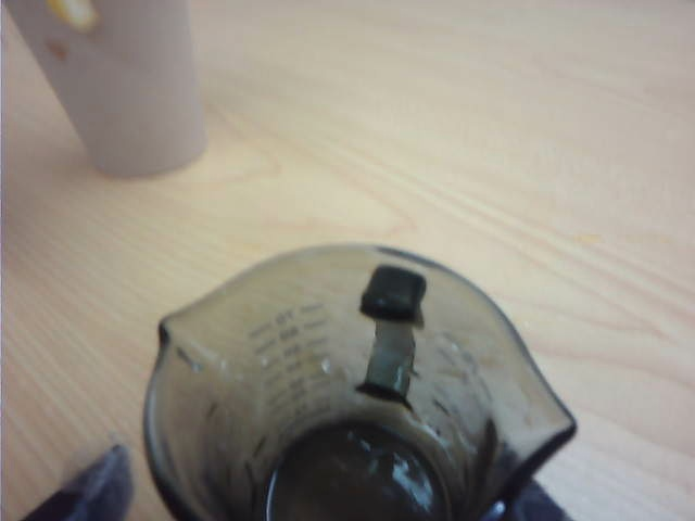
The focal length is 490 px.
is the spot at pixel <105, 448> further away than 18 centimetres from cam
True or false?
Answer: false
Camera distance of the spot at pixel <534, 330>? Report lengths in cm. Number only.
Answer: 15.7
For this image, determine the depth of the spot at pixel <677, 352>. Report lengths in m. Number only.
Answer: 0.150
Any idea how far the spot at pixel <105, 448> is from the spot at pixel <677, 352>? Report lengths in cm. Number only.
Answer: 16.6
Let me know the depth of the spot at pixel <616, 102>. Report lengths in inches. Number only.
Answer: 10.6
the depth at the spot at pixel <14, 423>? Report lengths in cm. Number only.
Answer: 13.6
